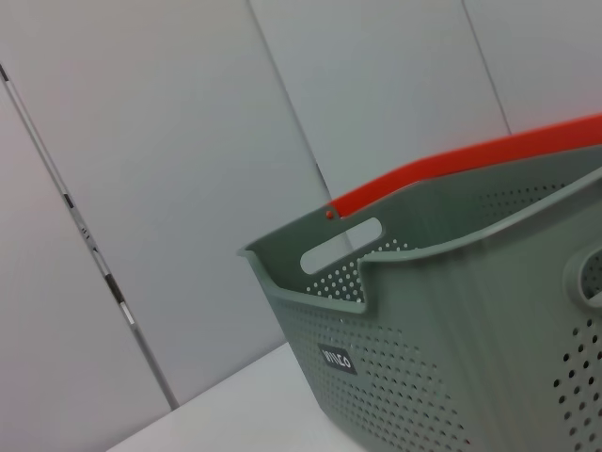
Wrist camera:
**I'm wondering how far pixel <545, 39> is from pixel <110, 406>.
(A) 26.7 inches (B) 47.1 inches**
(A)

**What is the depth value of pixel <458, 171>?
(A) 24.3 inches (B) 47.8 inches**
(A)

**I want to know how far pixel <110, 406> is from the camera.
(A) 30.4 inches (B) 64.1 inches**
(A)

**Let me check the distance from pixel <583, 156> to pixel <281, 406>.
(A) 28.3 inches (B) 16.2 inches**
(B)

